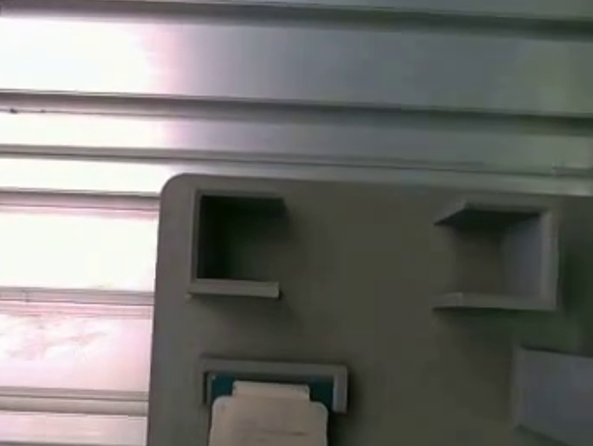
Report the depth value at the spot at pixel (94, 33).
28.0 cm
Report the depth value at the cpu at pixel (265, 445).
24.3 cm
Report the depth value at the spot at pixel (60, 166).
27.4 cm
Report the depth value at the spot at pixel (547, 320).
26.9 cm
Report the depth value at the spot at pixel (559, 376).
23.1 cm
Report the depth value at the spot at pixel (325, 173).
28.0 cm
